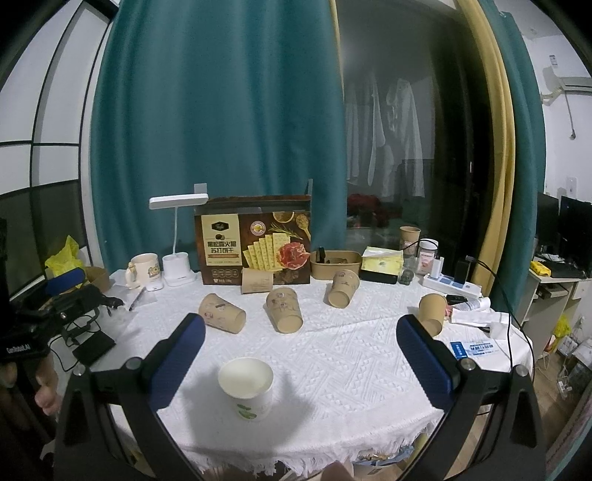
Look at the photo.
Let me know the depth of the white patterned tablecloth near x=333, y=340.
A. 42.4 cm B. 4.3 cm C. 9.3 cm D. 19.8 cm

A

Distance of the white power strip near x=453, y=287 from the lens?
A. 53.5 cm B. 484.2 cm C. 111.5 cm D. 232.3 cm

A

What is the distance between the camera and the teal curtain near x=215, y=111?
A. 57.6 cm B. 33.1 cm C. 19.1 cm

A

Which is the closer of the two, the table near x=352, y=363 or the sixth brown cup near x=410, y=237?
A. the table B. the sixth brown cup

A

What is the direct line distance between the white patterned tablecloth near x=333, y=340 and the sixth brown cup near x=410, y=237?
A. 13.1 cm B. 45.7 cm C. 24.5 cm

B

If I drew a straight line from the table near x=352, y=363 to point x=355, y=277, how long would it be?
A. 51.8 cm B. 24.9 cm

B

